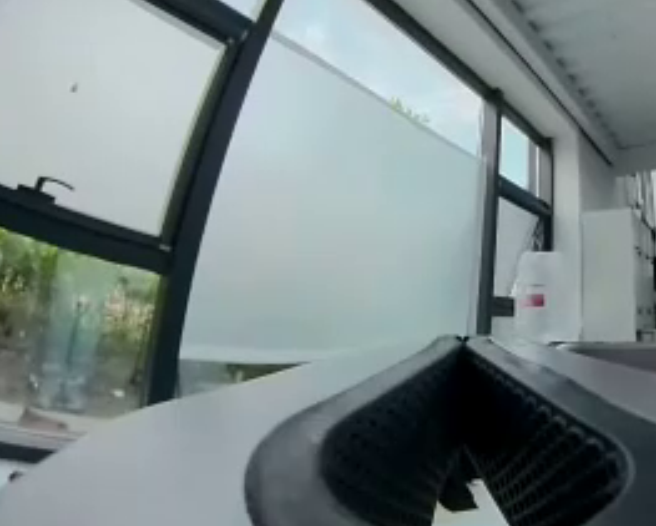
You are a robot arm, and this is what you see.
Camera-to-point (462, 208) range? Answer in m.
2.27
How far apart, point to point, are point (420, 115) and point (462, 208)? Answer in m.
0.66
Give the 3D distance separating point (425, 175) and point (158, 145). Answer in m.
1.39
Find the distance between point (437, 245) and the camera. Answer in m.
2.13
